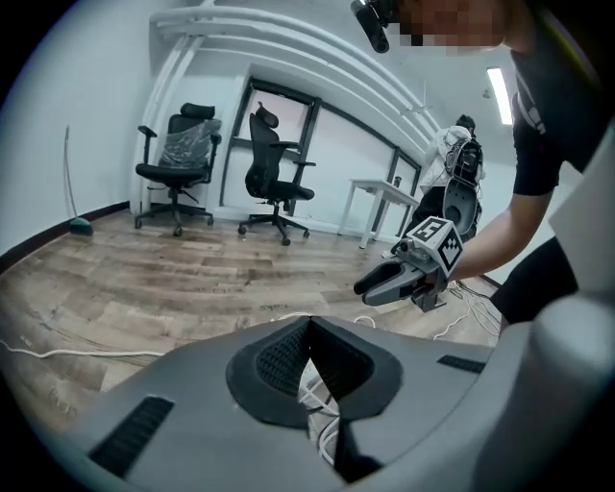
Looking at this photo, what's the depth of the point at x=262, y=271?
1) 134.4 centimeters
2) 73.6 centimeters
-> 2) 73.6 centimeters
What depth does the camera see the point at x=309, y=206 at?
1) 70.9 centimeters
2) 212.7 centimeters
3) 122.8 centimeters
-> 2) 212.7 centimeters
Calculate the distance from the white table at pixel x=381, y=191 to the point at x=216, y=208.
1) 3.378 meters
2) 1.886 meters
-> 2) 1.886 meters
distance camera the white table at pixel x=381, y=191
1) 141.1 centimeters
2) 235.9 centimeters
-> 1) 141.1 centimeters
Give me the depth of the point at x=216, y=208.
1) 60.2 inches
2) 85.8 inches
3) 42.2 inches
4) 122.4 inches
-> 1) 60.2 inches
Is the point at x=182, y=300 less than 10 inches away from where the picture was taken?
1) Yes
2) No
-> 2) No
